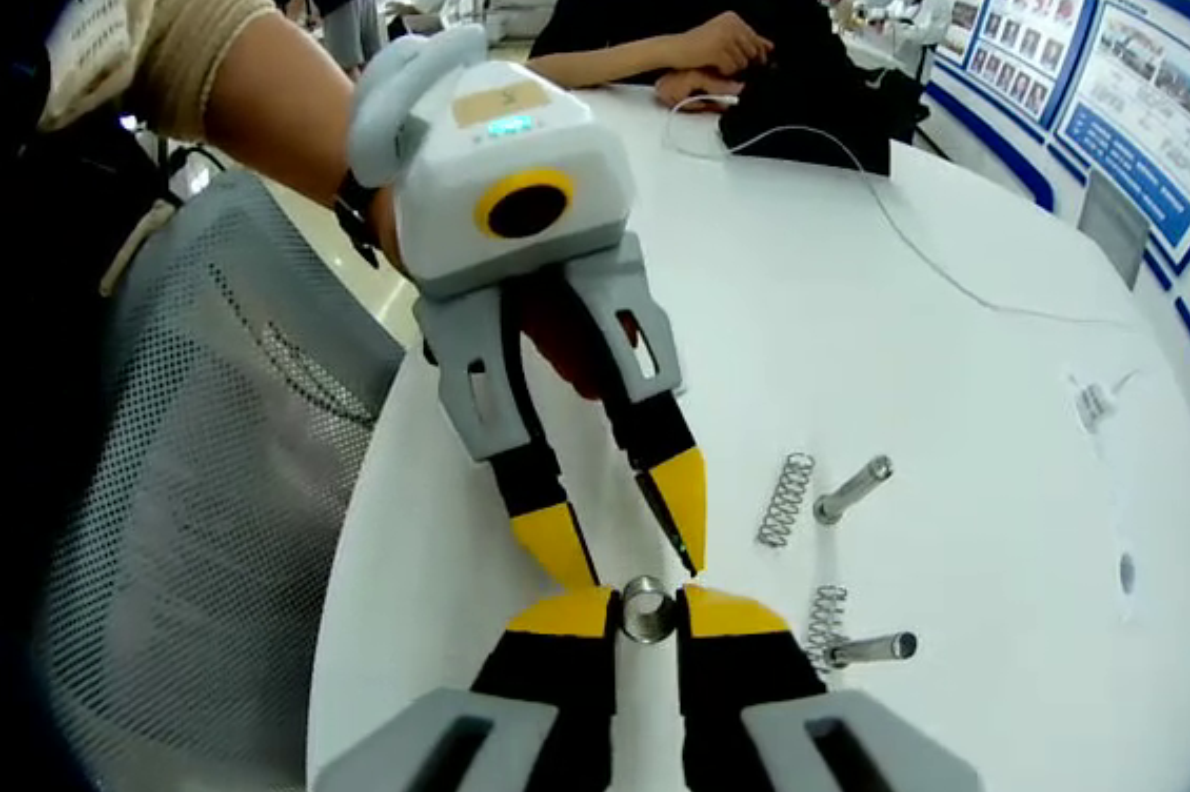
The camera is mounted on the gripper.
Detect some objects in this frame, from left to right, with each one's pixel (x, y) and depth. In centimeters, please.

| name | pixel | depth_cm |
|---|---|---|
| metal spring | [790, 489] | 22.4 |
| metal spring | [826, 620] | 18.4 |
| black bag | [843, 102] | 39.6 |

